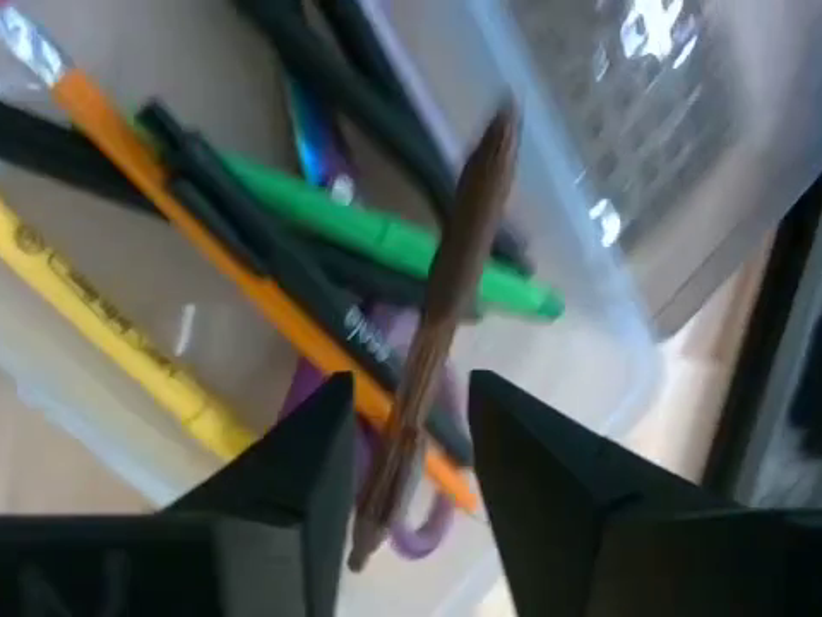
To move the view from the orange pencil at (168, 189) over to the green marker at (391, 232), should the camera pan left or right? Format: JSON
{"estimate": "right"}
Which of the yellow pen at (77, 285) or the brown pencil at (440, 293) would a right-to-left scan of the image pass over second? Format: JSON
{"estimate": "the yellow pen"}
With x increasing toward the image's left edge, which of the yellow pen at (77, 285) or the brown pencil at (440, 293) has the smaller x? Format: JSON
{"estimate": "the brown pencil"}
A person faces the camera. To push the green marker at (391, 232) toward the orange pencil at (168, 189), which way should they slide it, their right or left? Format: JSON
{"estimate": "right"}
